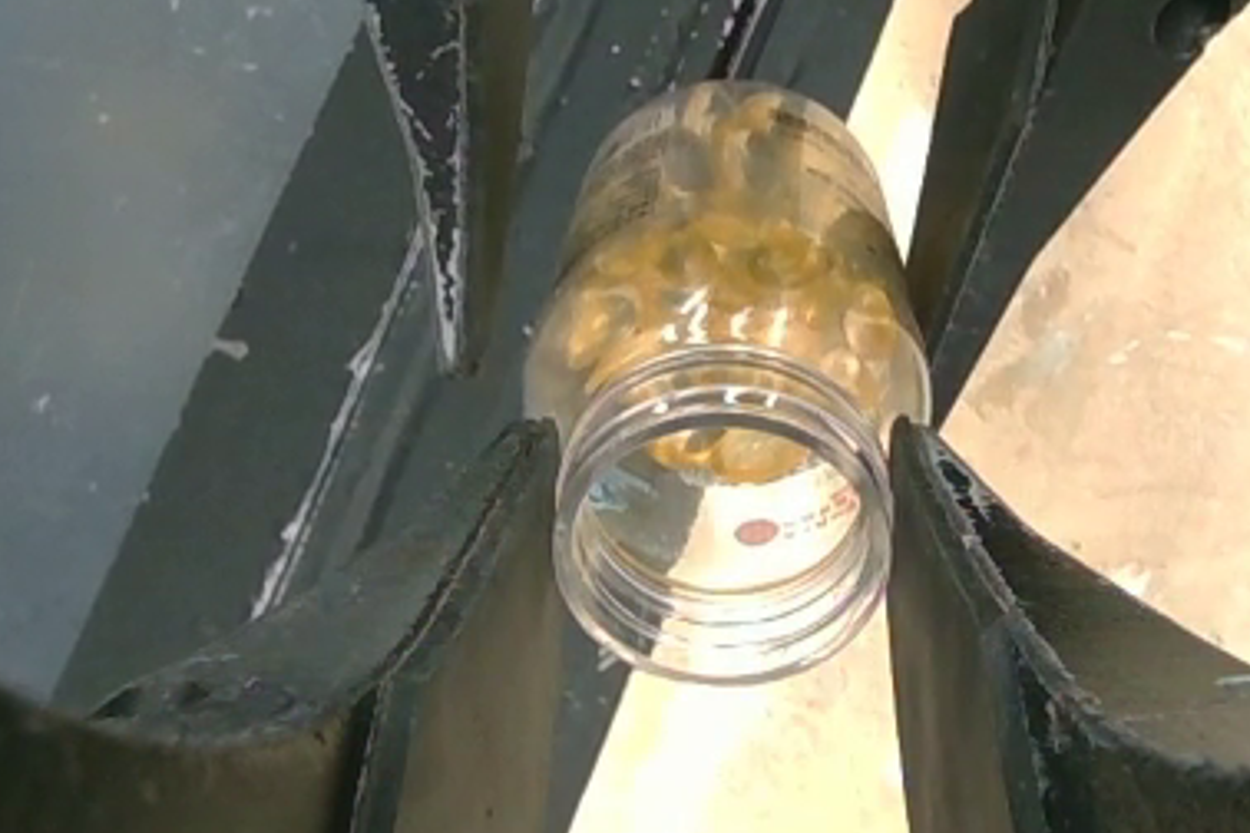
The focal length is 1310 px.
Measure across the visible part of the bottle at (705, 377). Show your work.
Physical size ≈ 4.7 cm
Opposite edges: (533, 335), (890, 423)
Size in pixels = √((890 - 533)² + (423 - 335)²) = 368 px
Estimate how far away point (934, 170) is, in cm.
19.4
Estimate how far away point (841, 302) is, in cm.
16.1
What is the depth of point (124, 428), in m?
0.376
